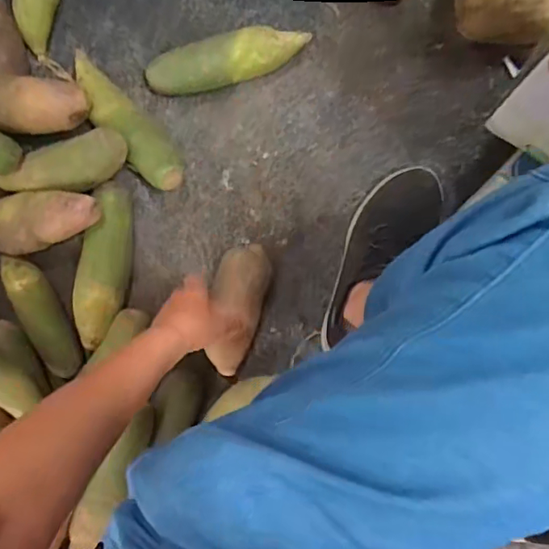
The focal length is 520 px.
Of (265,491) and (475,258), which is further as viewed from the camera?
(265,491)

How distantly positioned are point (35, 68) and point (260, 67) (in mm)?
314

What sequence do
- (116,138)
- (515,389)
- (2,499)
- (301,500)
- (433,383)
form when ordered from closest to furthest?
1. (515,389)
2. (433,383)
3. (301,500)
4. (2,499)
5. (116,138)

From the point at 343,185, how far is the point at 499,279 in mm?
443

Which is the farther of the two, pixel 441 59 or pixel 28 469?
pixel 441 59

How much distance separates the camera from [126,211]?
66.5 centimetres

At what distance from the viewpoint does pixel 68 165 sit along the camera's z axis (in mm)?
615

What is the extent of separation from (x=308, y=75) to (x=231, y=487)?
517 millimetres

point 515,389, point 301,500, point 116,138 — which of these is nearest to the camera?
point 515,389

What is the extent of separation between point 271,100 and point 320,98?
6.1 cm

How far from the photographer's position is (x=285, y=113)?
2.121ft

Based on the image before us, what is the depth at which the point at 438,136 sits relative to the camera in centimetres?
62.0

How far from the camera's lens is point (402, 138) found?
622mm

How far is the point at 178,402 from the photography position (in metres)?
0.643

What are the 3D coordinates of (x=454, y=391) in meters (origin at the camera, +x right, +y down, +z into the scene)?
(0.073, 0.048, 0.211)

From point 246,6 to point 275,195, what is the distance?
0.782 feet

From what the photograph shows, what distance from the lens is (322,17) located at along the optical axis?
0.633 meters

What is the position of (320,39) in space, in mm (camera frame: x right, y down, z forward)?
(56, -287, 633)

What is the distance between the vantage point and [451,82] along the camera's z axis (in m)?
0.612

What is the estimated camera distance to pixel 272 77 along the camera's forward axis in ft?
2.129

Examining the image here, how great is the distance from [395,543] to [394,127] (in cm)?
49.7

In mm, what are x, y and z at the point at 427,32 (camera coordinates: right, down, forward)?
(182, -288, 616)
